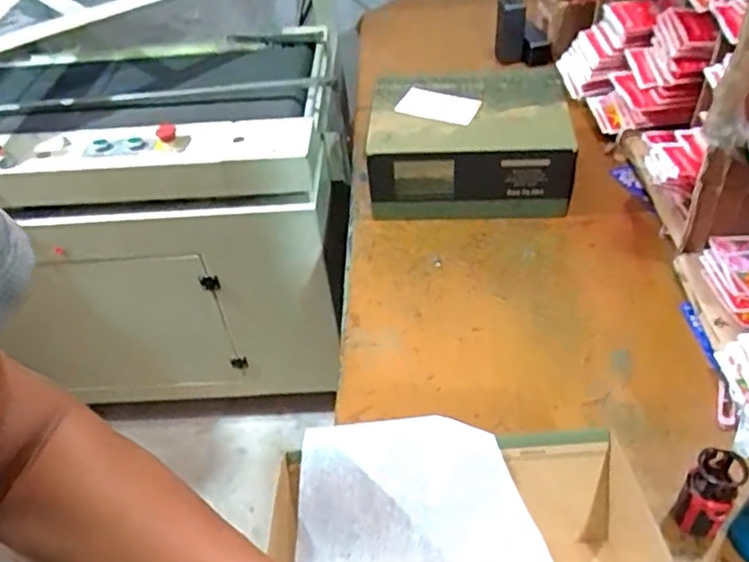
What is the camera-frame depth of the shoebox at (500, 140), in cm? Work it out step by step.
Edge pixels: (365, 142), (577, 143)
True span parallel to the image plane ≈ 36.4 cm
Span in pixels = √((577 − 365)² + (143 − 142)²) = 212 px
Focal length ≈ 640 px
Depth = focal length × true span ÷ span in pixels = 640 × 36.4 ÷ 212 = 109.9 cm
